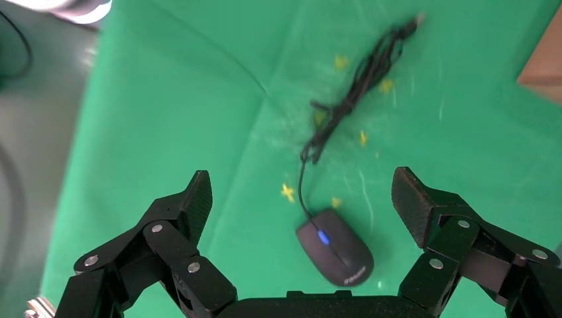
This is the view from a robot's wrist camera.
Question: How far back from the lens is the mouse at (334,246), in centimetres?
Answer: 31.5

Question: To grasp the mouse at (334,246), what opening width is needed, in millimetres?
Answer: 58

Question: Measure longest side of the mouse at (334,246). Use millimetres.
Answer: 95

